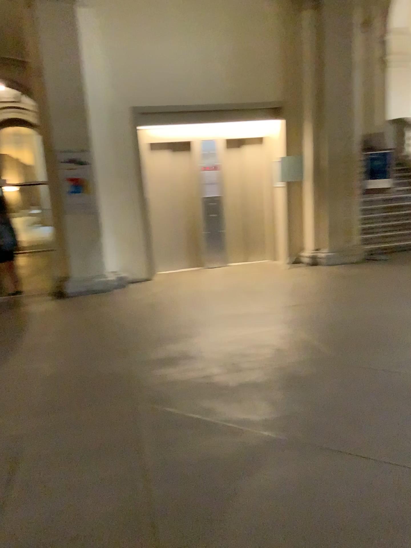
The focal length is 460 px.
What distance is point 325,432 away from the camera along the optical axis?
2730 mm

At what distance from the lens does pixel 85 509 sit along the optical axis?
7.31 ft

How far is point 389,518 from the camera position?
6.74ft

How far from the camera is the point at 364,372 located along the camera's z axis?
137 inches

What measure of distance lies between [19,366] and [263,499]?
8.78ft

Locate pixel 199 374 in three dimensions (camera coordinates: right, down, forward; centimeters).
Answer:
(-4, 86, 369)

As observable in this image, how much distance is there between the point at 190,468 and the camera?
2479 millimetres

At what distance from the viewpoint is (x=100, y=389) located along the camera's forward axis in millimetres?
3512

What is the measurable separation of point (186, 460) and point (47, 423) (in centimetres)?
107

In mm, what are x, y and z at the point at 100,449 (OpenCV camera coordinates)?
(-620, 1082, 2715)

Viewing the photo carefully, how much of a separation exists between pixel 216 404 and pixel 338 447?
0.90m

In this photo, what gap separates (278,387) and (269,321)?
1.58 m

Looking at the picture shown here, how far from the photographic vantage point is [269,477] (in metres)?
2.37

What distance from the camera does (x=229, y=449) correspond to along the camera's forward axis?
2631 mm

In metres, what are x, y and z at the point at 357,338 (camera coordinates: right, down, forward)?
(1.41, 0.65, 4.19)

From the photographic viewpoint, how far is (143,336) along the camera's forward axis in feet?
15.4
